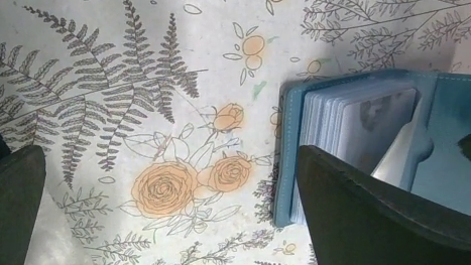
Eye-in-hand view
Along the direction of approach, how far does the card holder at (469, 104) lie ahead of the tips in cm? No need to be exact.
around 8 centimeters
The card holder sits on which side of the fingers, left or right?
right
